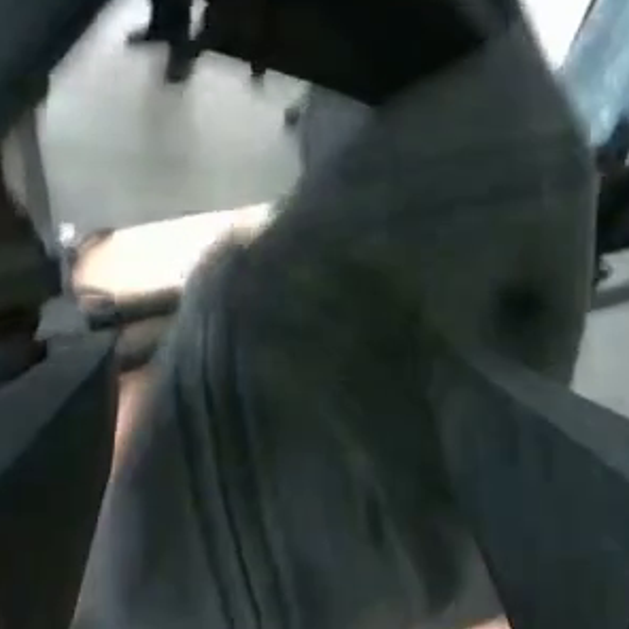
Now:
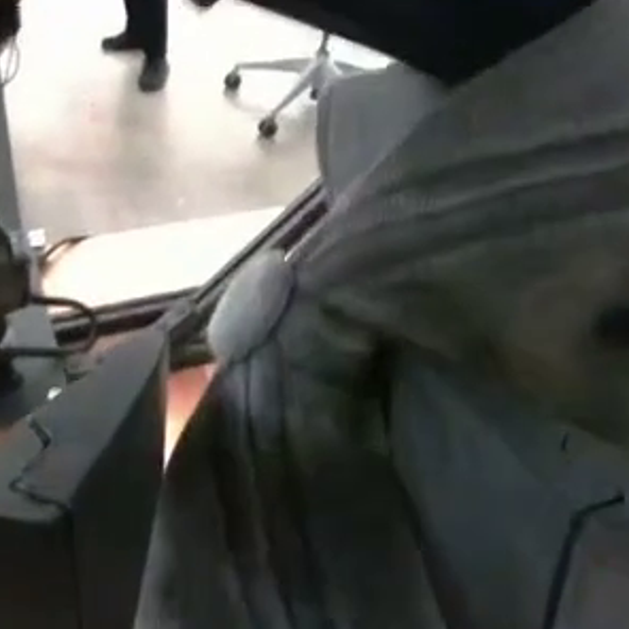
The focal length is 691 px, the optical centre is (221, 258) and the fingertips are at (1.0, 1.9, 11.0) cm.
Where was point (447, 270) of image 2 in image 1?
[371, 261]
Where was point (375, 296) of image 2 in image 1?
[312, 283]
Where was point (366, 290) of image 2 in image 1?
[304, 279]
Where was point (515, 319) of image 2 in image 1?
[430, 299]
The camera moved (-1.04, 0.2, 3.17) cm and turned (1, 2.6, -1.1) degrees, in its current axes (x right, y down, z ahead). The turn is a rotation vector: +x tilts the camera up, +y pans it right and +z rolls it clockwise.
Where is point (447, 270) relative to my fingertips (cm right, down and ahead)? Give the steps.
Match in image 1: (371, 261)
Lens distortion: small
Corrected for the turn = (371, 261) rotated by (-1, -2.6, 1.1) degrees = (338, 276)
Disparity in x = 338 - 447 = -109 px
Pixels from centre = 338 - 221 = 117 px
Depth = (focal length × move right - pixels from centre × move ahead) / disparity = (691 × (-1.04) - 117 × 3.17) / (-109) = (-718.64 - 370.89) / (-109) = -1089.53 / (-109) = 10.0 cm
Right of the camera = (x - centre x) × depth / focal length = (447 - 221) × 10.0 / 691 = 3.3 cm
Down from the camera = (y - centre y) × depth / focal length = (270 - 258) × 10.0 / 691 = 0.2 cm
From the fingertips = (right, down, depth) - fingertips = (3.3, 0.2, 10.0) - (1.0, 1.9, 11.0) = (2.3, -1.7, -1.0) cm
Would closing now pinch that exact spot? no
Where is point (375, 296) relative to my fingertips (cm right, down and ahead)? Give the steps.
Match in image 1: (312, 283)
Lens distortion: small
Corrected for the turn = (312, 283) rotated by (-1, -2.6, 1.1) degrees = (280, 296)
Disparity in x = 280 - 375 = -95 px
Pixels from centre = 280 - 221 = 59 px
Depth = (focal length × move right - pixels from centre × move ahead) / disparity = (691 × (-1.04) - 59 × 3.17) / (-95) = (-718.64 - 187.03) / (-95) = -905.67 / (-95) = 9.5 cm
Right of the camera = (x - centre x) × depth / focal length = (375 - 221) × 9.5 / 691 = 2.1 cm
Down from the camera = (y - centre y) × depth / focal length = (296 - 258) × 9.5 / 691 = 0.5 cm
From the fingertips = (right, down, depth) - fingertips = (2.1, 0.5, 9.5) - (1.0, 1.9, 11.0) = (1.1, -1.4, -1.5) cm
Would closing now pinch that exact spot? maybe
